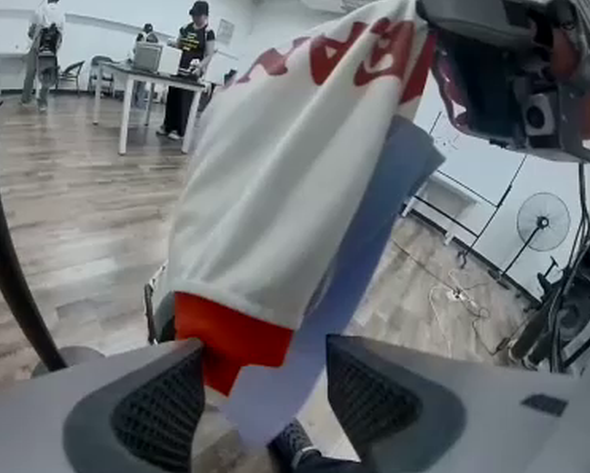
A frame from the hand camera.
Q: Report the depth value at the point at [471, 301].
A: 2.06m
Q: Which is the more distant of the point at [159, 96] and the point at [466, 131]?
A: the point at [159, 96]
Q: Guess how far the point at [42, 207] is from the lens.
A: 0.90m
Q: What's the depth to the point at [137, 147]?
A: 2.02m
